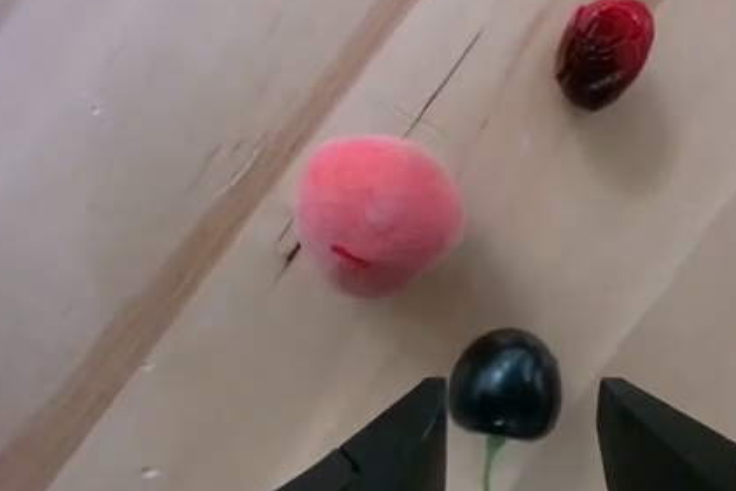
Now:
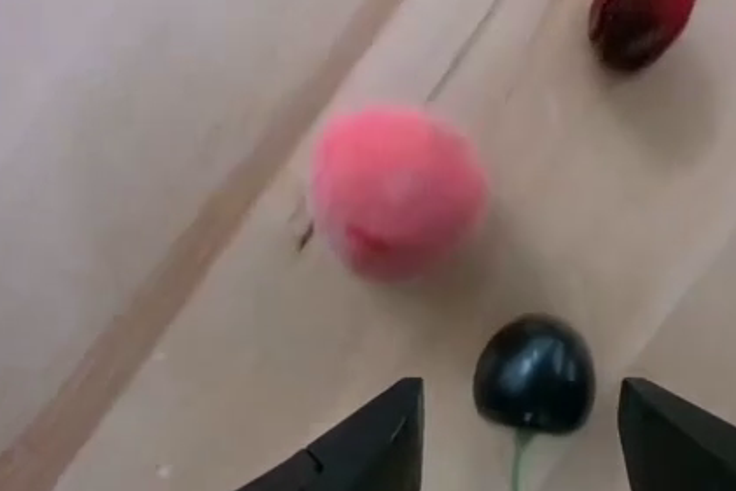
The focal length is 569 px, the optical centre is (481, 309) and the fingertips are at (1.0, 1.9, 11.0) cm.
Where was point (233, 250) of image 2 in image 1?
[224, 266]
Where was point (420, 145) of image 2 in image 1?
[400, 174]
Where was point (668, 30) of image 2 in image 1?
[626, 73]
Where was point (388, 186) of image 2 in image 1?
[371, 211]
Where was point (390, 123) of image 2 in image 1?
[373, 153]
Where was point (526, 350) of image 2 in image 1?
[498, 362]
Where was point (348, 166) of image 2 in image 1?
[334, 193]
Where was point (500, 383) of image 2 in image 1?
[474, 392]
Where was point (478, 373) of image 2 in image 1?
[452, 382]
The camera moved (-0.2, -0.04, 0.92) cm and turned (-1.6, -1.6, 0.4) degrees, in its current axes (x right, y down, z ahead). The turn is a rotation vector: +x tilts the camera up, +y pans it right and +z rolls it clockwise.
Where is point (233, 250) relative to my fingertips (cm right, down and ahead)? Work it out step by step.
Same point in image 1: (224, 266)
Lens distortion: small
Without the rotation = (224, 266) rotated by (1.6, 1.6, -0.4) degrees = (242, 252)
Shift in x = 242 - 233 = 9 px, too small to triangulate
Depth: about 11.9 cm
Right of the camera = (x - centre x) * depth / focal length = (233 - 481) * 11.9 / 569 = -5.2 cm
Down from the camera = (y - centre y) * depth / focal length = (250 - 309) * 11.9 / 569 = -1.2 cm
From the fingertips = (right, down, depth) - fingertips = (-5.2, -1.2, 11.9) - (1.0, 1.9, 11.0) = (-6.2, -3.1, 0.9) cm
Between the fingers? no
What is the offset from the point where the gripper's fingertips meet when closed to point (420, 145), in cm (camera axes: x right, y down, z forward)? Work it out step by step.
Same point in image 1: (400, 174)
Lens distortion: small
Without the rotation = (400, 174) rotated by (1.6, 1.6, -0.4) degrees = (415, 158)
Shift in y = 158 - 145 = 13 px
Pixels from centre = 158 - 309 = -151 px
Depth = (focal length * move down - pixels from centre * move ahead) / shift = (569 * (-0.04) - (-151) * 0.92) / 13 = (-22.76 - (-138.92)) / 13 = 116.16 / 13 = 8.9 cm
Right of the camera = (x - centre x) * depth / focal length = (420 - 481) * 8.9 / 569 = -1.0 cm
Down from the camera = (y - centre y) * depth / focal length = (145 - 309) * 8.9 / 569 = -2.6 cm
From the fingertips = (right, down, depth) - fingertips = (-1.0, -2.6, 8.9) - (1.0, 1.9, 11.0) = (-2.0, -4.5, -2.1) cm
Between the fingers? no
